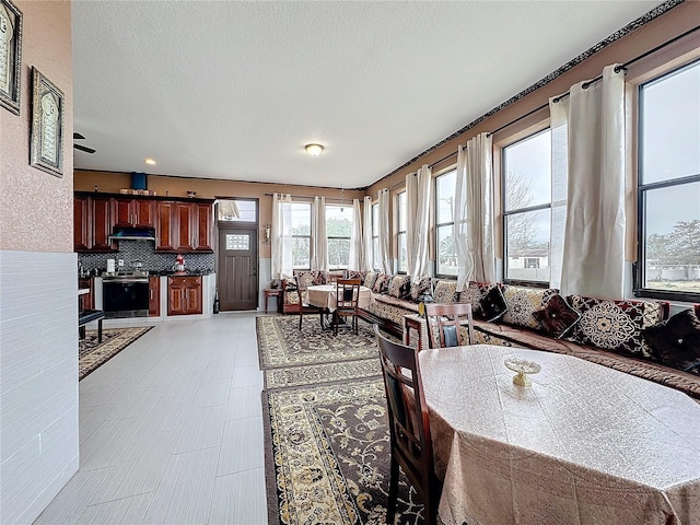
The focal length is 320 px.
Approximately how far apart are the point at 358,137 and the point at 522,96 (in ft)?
7.05

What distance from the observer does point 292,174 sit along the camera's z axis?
22.1ft

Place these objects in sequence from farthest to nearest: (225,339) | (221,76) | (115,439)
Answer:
(225,339) > (221,76) > (115,439)

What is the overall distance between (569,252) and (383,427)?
230 centimetres

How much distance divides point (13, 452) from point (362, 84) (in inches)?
144

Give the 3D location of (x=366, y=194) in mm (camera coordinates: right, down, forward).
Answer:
(433, -1747, 8078)

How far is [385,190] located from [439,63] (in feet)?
12.9

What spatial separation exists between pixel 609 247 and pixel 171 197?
7.10 meters

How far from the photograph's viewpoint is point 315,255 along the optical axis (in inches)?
303

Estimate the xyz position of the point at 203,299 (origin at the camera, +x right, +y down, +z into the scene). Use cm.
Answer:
(-305, 77, 661)

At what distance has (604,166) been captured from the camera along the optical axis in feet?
8.70

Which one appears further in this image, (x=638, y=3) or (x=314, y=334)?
(x=314, y=334)

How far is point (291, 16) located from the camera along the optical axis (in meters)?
2.36

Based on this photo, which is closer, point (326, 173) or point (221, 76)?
point (221, 76)

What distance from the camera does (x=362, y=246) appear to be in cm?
789

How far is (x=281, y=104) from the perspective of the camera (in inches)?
146

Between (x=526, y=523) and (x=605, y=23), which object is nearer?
(x=526, y=523)

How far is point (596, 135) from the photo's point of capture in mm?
2760

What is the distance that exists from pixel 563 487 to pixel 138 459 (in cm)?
226

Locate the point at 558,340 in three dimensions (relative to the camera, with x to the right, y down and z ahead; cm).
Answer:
(182, 68, 276)

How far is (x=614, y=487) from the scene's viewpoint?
0.78 metres

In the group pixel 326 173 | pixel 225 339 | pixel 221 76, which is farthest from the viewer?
pixel 326 173

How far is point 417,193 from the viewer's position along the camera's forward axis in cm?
571
